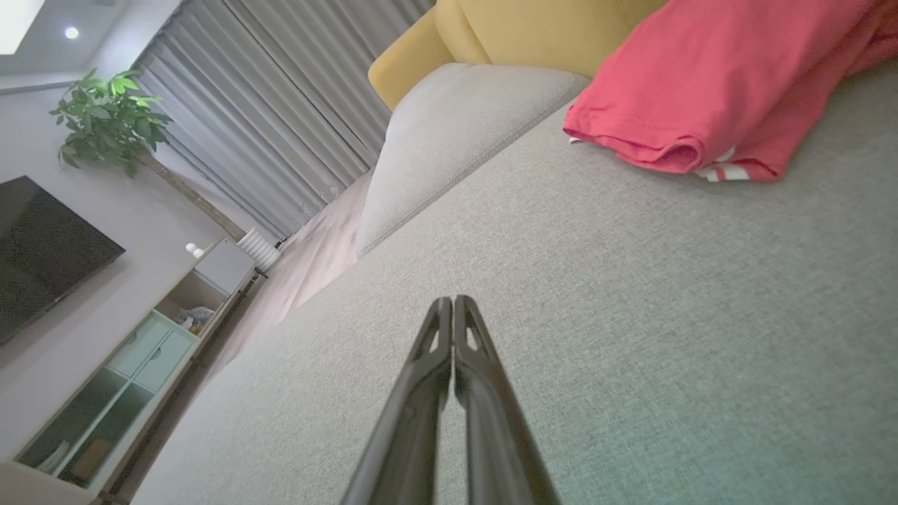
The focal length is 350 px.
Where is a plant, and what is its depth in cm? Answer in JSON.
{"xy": [105, 116], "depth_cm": 238.4}
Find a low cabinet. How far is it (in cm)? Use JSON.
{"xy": [140, 351], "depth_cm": 186.6}
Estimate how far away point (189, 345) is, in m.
2.11
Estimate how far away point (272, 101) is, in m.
3.25
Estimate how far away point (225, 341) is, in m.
2.40
